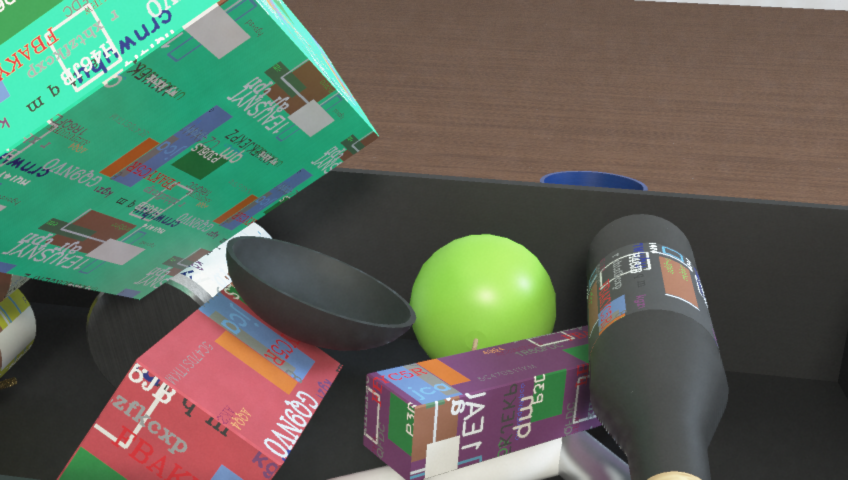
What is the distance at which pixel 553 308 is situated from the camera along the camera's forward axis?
0.54m

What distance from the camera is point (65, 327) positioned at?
0.67 m

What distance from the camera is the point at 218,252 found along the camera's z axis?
0.58m

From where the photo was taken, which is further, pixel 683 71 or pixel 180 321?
pixel 683 71

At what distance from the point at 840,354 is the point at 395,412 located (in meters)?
0.34

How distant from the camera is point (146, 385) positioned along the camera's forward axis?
1.247 feet

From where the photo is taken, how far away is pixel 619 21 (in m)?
2.97

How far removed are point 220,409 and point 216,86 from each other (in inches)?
5.04

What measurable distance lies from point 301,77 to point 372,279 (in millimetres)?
146

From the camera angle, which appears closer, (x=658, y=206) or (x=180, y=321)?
(x=180, y=321)

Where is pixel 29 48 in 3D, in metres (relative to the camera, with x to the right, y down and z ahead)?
(-0.139, -0.067, 0.340)

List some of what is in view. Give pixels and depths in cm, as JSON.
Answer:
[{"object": "bowl", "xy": [316, 289], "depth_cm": 52.0}]

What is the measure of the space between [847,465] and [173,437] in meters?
0.37

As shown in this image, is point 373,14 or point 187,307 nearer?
point 187,307

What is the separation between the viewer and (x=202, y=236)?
50.5 centimetres

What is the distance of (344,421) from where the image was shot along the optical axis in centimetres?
56.2

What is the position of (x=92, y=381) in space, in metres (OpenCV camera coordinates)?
(-0.205, 0.088, 0.597)

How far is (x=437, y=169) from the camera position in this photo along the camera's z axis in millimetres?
1143
